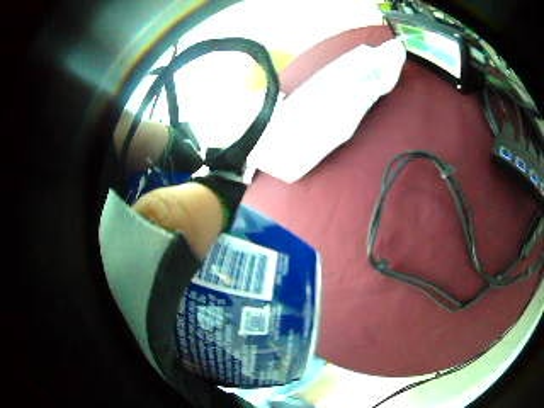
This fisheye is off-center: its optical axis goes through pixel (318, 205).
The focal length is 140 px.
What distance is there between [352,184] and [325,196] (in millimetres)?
41

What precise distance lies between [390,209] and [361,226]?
0.038m

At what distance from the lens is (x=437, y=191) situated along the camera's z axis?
10.3 centimetres

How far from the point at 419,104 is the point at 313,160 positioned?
0.165 metres

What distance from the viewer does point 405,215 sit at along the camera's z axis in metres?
0.122

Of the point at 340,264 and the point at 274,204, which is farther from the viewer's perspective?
the point at 274,204

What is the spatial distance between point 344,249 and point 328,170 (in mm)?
103

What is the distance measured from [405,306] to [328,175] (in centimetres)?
18.9

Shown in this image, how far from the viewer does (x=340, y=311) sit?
0.509 feet

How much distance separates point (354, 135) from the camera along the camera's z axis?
6.50 inches

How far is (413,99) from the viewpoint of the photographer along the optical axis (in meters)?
0.115

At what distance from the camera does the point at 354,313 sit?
0.143 meters

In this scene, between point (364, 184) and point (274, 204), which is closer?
point (364, 184)

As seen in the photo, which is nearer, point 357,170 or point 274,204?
point 357,170

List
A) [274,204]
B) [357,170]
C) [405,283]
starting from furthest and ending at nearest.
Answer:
1. [274,204]
2. [357,170]
3. [405,283]

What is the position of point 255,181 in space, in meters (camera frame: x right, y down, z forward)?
(-0.152, -0.060, 0.312)

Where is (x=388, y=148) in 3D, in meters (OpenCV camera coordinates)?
(0.079, -0.065, 0.137)

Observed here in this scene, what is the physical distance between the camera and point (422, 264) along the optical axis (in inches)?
4.15

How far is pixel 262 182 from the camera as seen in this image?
29.2 centimetres

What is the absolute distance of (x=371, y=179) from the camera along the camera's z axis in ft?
0.485

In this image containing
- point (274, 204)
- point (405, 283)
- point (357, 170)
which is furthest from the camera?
point (274, 204)

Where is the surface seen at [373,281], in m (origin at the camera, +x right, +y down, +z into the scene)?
(0.062, 0.086, 0.136)

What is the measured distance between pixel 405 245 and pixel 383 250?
0.024 m
